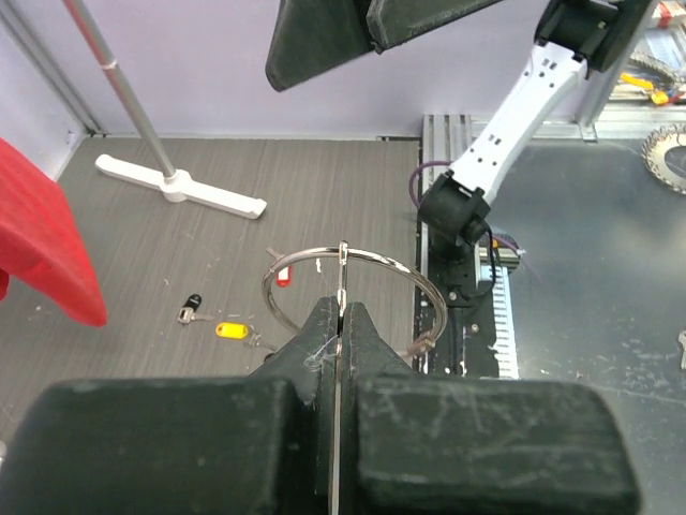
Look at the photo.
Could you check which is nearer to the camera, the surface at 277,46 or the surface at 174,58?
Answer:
the surface at 277,46
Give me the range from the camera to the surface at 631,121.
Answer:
approx. 76.6 centimeters
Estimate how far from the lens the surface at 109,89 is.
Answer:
approx. 84.6 centimeters
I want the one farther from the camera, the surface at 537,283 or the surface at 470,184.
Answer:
the surface at 537,283
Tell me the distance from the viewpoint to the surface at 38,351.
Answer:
approx. 62.8 centimeters
